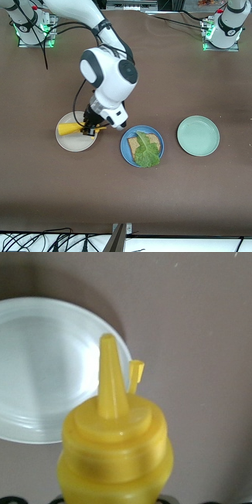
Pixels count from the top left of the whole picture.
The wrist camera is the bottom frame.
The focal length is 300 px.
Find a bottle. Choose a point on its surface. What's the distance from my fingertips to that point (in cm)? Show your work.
Where the fingertips would meet: pixel (126, 484), depth ≈ 16.4 cm
Bottle: pixel (115, 451), depth ≈ 9.6 cm
Forward = object depth - fingertip depth = 9.6 - 16.4 = -6.8 cm
Right of the fingertips ≈ 0.1 cm
Down from the fingertips ≈ -3.5 cm
Distance = √(forward² + right² + down²) = √((-6.8)² + 0.1² + (-3.5)²) = 7.6 cm
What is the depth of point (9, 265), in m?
0.271
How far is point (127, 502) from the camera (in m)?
0.097
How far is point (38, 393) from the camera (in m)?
0.360
